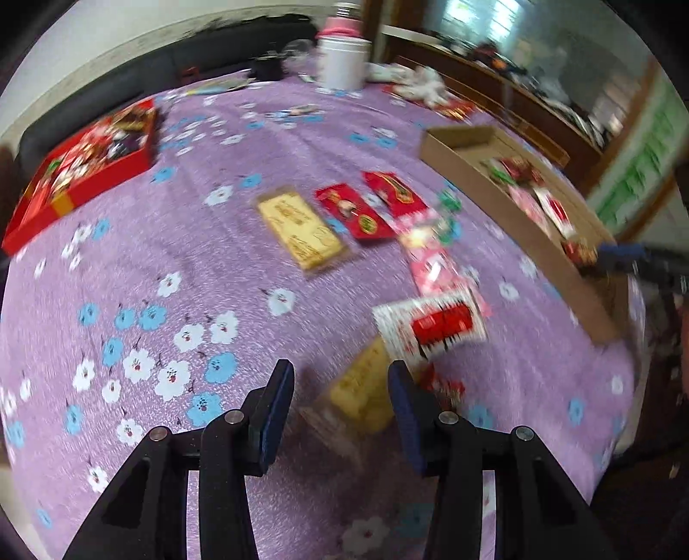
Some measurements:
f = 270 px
**Depth order question: does the white-and-red packet at x=432, y=329 come after the yellow biscuit pack at x=297, y=228 going away from the camera?
[A] No
[B] Yes**
A

**Is the spot at x=327, y=108 less than 8 inches away from where the picture was taken?
[A] Yes
[B] No**
B

**What is the distance between the camera and the spot at x=336, y=178?
[A] 19.2 inches
[B] 9.0 inches**
B

**Tell me how far into the scene the spot at x=208, y=345 sits, measured from the camera.
[A] 5.6 inches
[B] 12.2 inches**
A

**Which is farther away in this picture, the spot at x=180, y=228 or the spot at x=138, y=304?
[A] the spot at x=180, y=228
[B] the spot at x=138, y=304**
A

**I need the actual distance from the white-and-red packet at x=432, y=329 to the spot at x=138, y=304, not the on-screen one.
[A] 7.7 inches
[B] 12.7 inches**
A

**Q: distance between the yellow biscuit pack at x=297, y=228 and the spot at x=208, y=345?
[A] 3.9 inches
[B] 10.6 inches
[C] 2.4 inches
[D] 6.4 inches**
A

**Judging from the image, how far is the spot at x=170, y=374 from the spot at x=302, y=497?
[A] 12.1 inches
[B] 5.9 inches
[C] 8.4 inches
[D] 4.1 inches**
D

